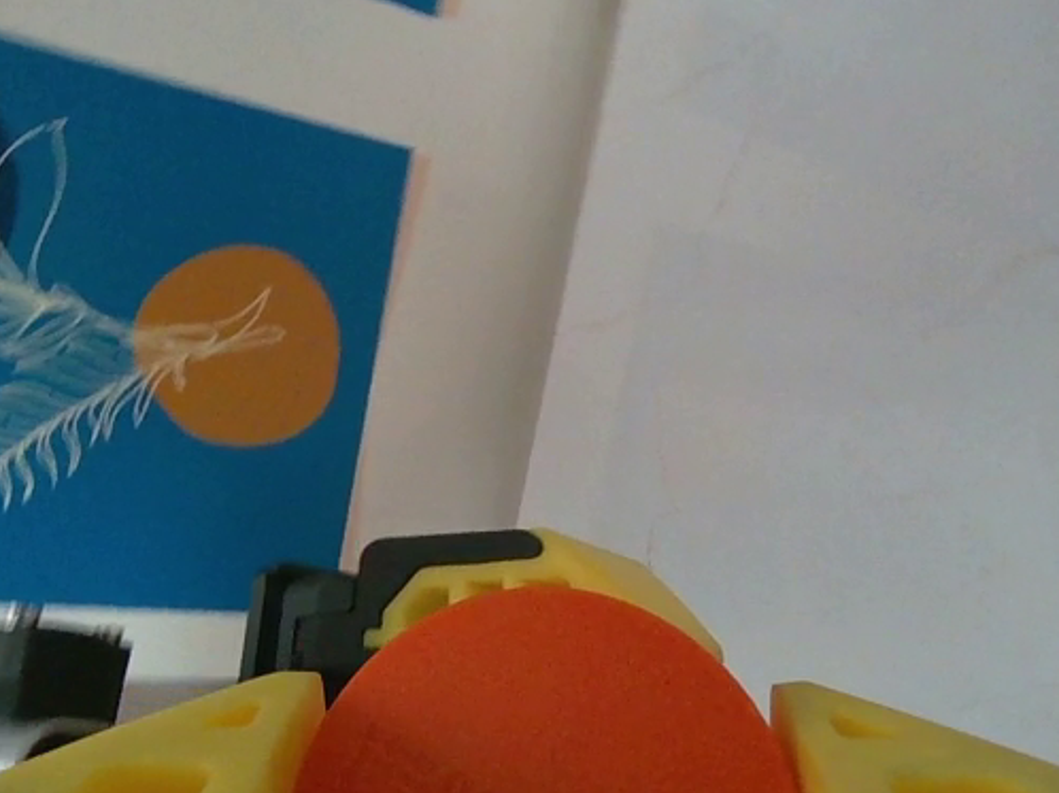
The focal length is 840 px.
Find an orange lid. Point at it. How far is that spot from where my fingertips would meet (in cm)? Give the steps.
Where the fingertips would meet: at (550, 719), depth ≈ 9.4 cm
Orange lid: at (539, 762), depth ≈ 7.8 cm
Ahead = object depth − fingertip depth = 7.8 − 9.4 = -1.6 cm
Right of the fingertips ≈ -0.1 cm
Down from the fingertips ≈ -0.2 cm
Straight-line distance = √(ahead² + right² + down²) = √((-1.6)² + (-0.1)² + (-0.2)²) = 1.6 cm
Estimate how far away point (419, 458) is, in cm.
74.8
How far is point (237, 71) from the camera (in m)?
0.637
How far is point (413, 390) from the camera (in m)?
0.735
